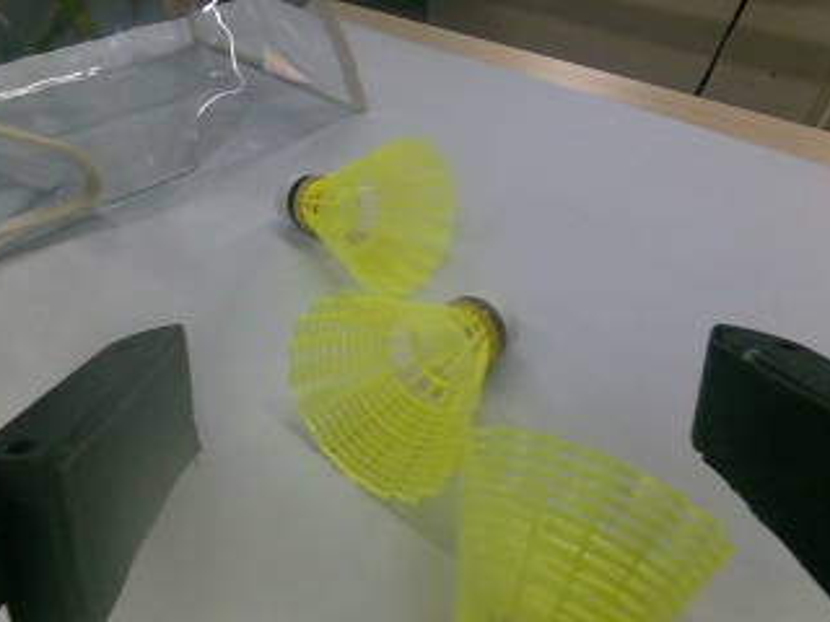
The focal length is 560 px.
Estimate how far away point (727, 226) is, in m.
0.271
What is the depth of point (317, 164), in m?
0.320
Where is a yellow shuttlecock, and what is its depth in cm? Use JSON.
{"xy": [587, 548], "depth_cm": 11.4}
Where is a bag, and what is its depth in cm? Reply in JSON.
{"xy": [37, 107], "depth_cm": 37.9}
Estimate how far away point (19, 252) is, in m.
0.263
